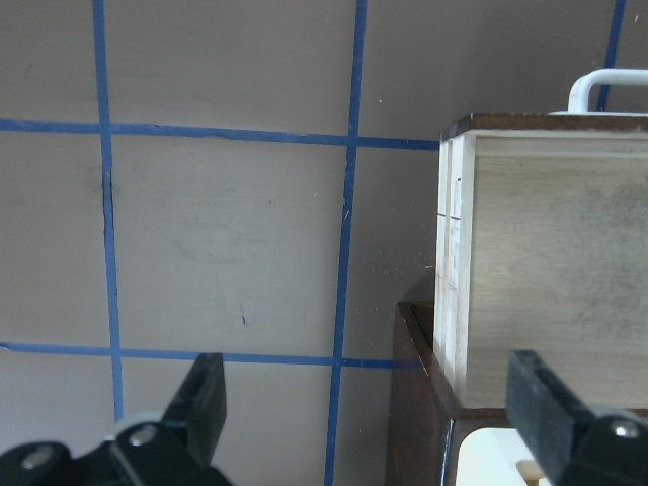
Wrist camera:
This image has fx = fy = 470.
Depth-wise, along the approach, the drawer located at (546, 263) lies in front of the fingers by 212 millimetres.
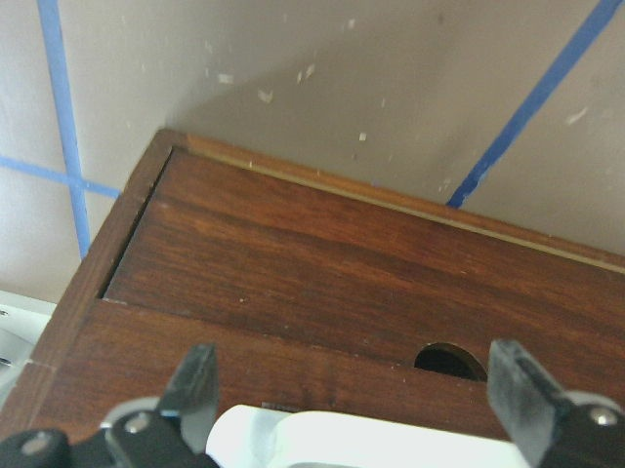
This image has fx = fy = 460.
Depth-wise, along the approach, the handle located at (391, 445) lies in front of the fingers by 6 millimetres.
